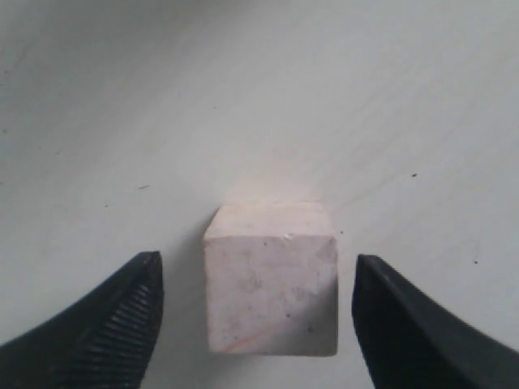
### Before I pick it up, is the smallest whitish cube wider than 1.7 cm?
yep

